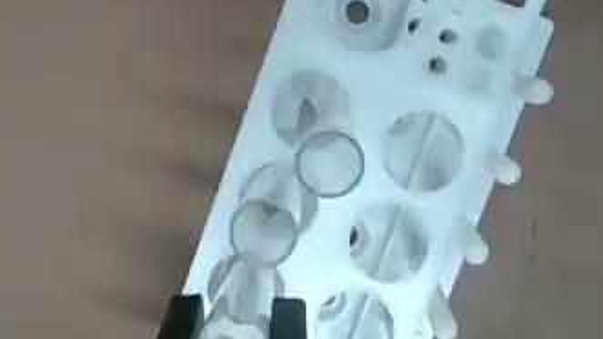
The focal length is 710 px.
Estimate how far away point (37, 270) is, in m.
0.308
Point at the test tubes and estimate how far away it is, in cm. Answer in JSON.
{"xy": [328, 161], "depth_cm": 18.4}
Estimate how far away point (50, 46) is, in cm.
30.1
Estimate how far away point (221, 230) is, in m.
0.189
